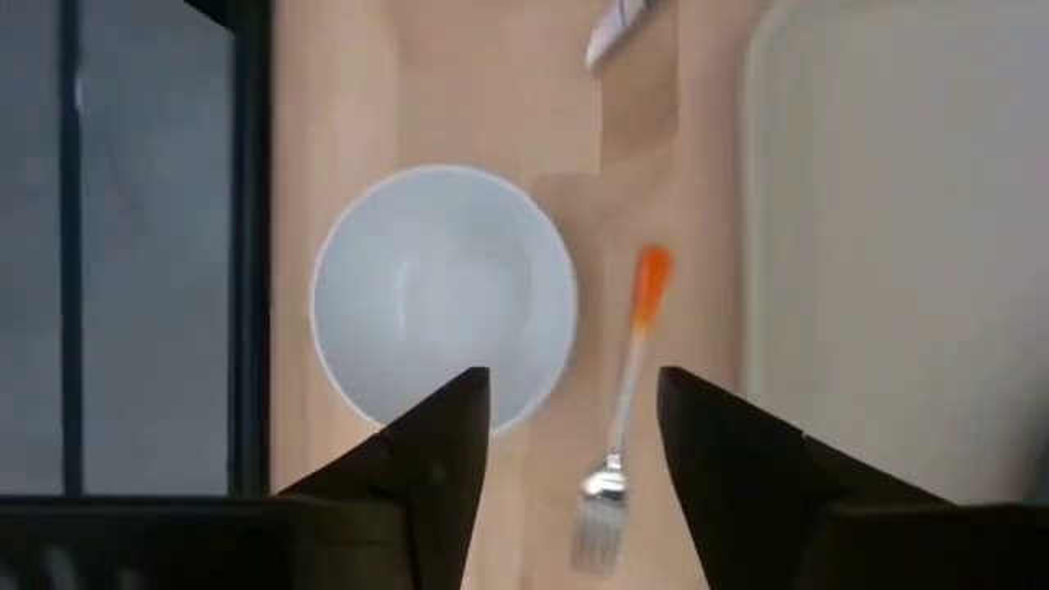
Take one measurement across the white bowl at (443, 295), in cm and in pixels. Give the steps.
Real size ≈ 15.4 cm
Edge pixels: (313, 285), (576, 307)
Size in the image = √((576 − 313)² + (307 − 285)²) = 264 px
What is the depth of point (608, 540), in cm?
33.0
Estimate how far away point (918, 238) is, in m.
0.30
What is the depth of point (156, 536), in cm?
3.6
